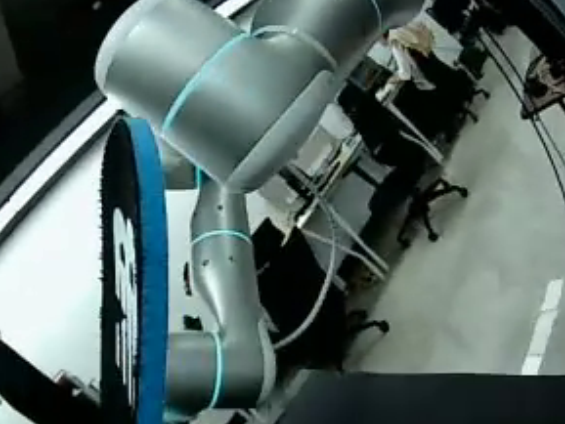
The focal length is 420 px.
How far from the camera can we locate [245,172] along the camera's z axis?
0.330 m

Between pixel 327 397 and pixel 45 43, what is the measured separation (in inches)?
135.31

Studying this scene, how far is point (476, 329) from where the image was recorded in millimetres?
1785

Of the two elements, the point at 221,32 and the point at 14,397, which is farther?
the point at 14,397

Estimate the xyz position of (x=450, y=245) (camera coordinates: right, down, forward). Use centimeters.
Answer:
(113.1, 15.9, 259.2)

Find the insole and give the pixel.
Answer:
(131,294)

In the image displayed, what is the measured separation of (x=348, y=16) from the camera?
392 millimetres

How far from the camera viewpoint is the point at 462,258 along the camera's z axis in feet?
7.681

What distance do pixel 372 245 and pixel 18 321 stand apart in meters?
3.138

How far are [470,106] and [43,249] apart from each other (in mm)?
4271

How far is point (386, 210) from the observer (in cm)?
296.6

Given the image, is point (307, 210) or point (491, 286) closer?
point (491, 286)

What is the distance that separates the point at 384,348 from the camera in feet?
7.706

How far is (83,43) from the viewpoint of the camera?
10.400 ft

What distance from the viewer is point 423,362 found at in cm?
193.8

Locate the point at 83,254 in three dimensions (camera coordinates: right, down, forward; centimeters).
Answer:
(-155.5, 31.1, 296.1)

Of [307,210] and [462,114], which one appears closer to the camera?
[307,210]

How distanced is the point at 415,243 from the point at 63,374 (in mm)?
2806
